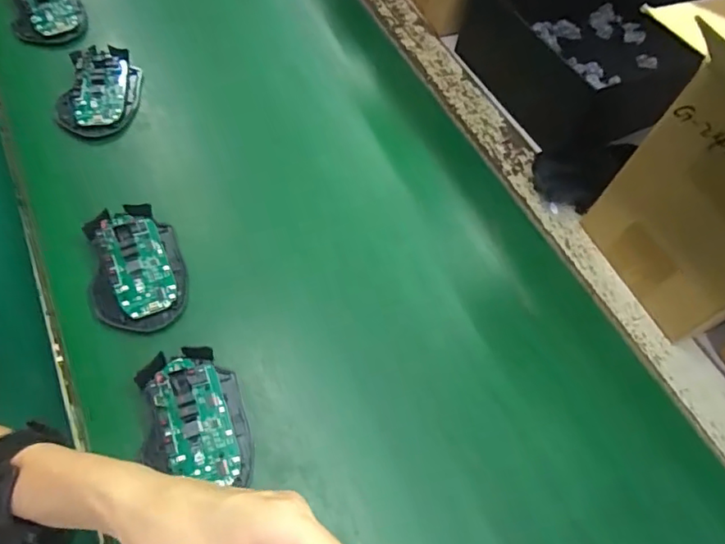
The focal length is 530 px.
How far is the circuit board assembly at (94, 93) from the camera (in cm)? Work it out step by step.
Opposite edges: (95, 45), (95, 140)
True span ~ 9.6 cm
Apparent span = 140 - 45 = 95 px
Distance = focal length * true span / apparent span = 530 * 9.6 / 95 = 53.6 cm
